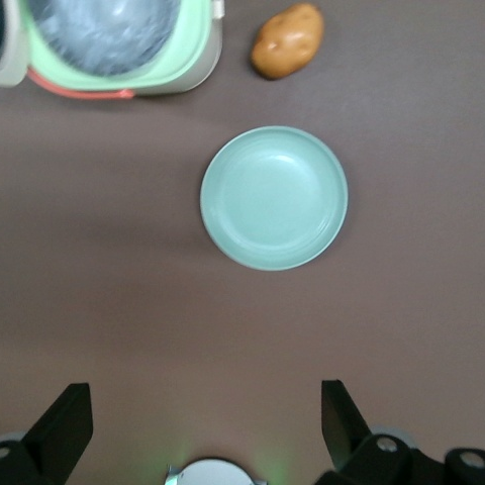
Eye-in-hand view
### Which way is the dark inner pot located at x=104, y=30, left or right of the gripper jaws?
left

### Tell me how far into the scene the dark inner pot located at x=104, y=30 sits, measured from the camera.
approximately 353 mm

